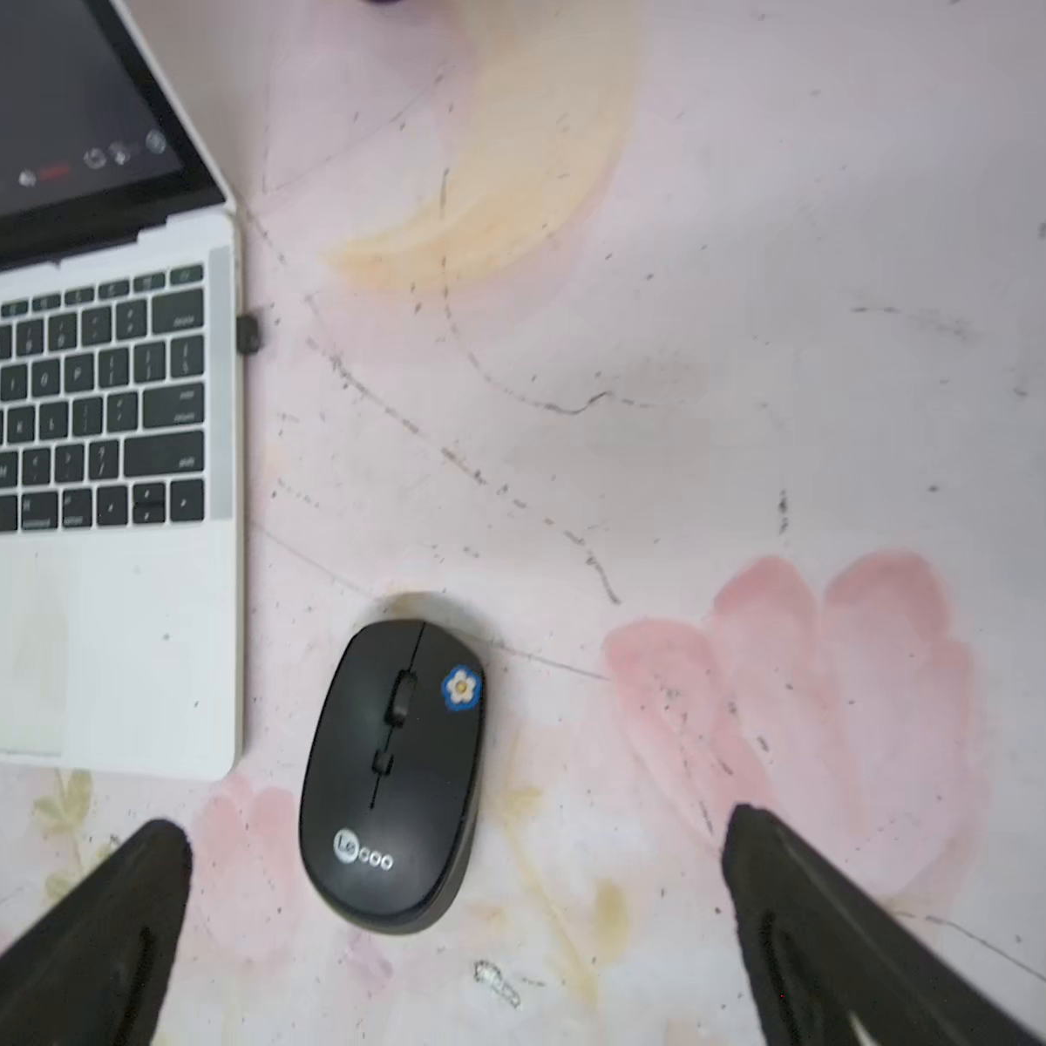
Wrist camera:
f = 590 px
Operator: which is nearer, the black mouse or the wireless mouse receiver
Robot: black mouse
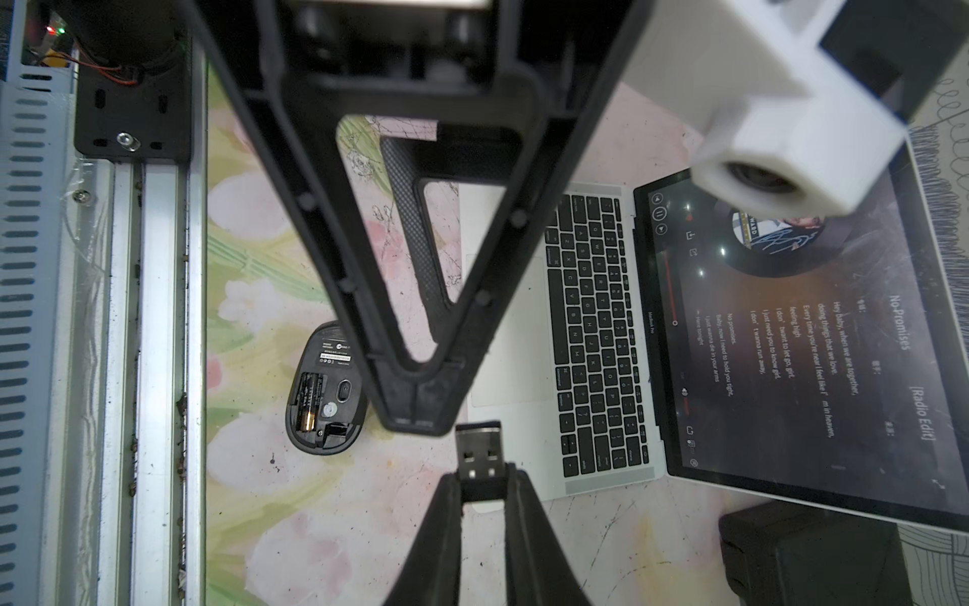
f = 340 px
Operator: which is nearer, the laptop or the floral mat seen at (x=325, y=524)
Robot: floral mat
